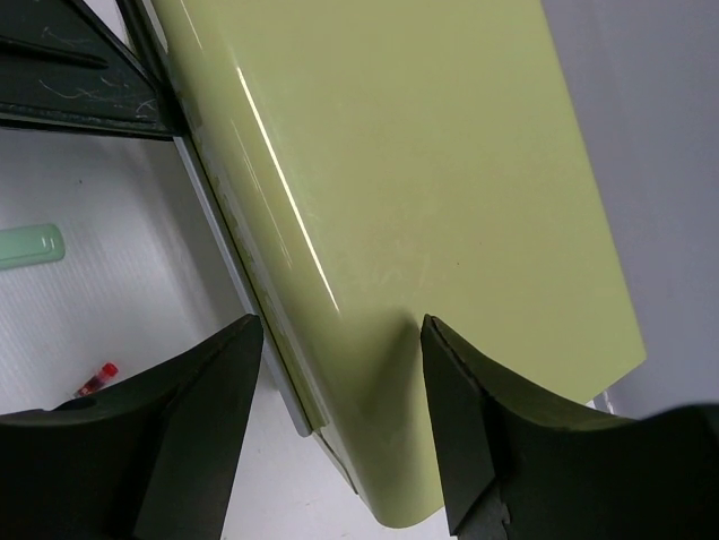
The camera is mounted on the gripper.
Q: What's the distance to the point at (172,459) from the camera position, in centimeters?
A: 7.9 cm
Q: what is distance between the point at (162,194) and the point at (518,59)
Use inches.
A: 9.9 in
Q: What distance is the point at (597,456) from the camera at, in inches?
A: 1.8 in
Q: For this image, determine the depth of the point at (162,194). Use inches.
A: 12.4 in
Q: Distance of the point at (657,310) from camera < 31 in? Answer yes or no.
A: yes
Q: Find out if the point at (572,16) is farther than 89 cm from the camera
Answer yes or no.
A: no
